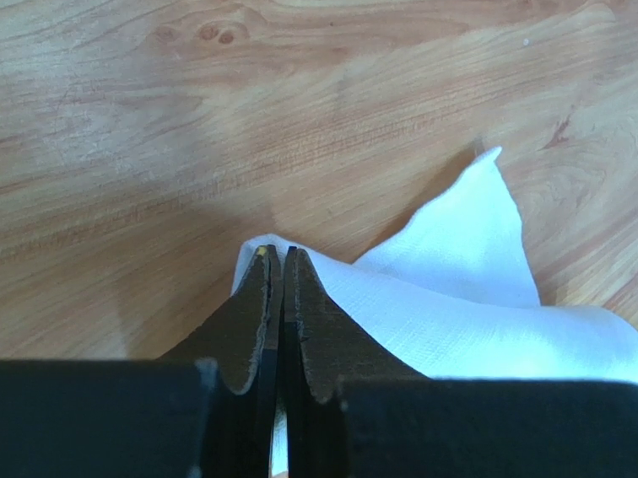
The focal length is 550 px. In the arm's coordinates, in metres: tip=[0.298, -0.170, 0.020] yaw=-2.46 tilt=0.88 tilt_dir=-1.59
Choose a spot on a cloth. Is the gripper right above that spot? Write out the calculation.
Cloth: at (437, 292)
Spot straight below the gripper: (253, 248)
Error right in the picture ~ 0.076 m
Error up in the picture ~ -0.031 m
Picture right, in the arm's axes = (cos(yaw), sin(yaw)) = (cos(-2.46), sin(-2.46)) = (-0.777, -0.630)
Picture up, in the arm's axes = (-sin(yaw), cos(yaw)) = (0.630, -0.777)
Move = error right * picture right + error up * picture up = 0.076 * (-0.777, -0.630) + (-0.031) * (0.630, -0.777) = (-0.079, -0.024) m
New position = tip + move = (0.298, -0.170) + (-0.079, -0.024) = (0.219, -0.194) m
Length of the move = sqrt((-0.079)**2 + (-0.024)**2) = 0.083 m
Lined up (within 0.02 m)? 0.083 >= 0.02, so no
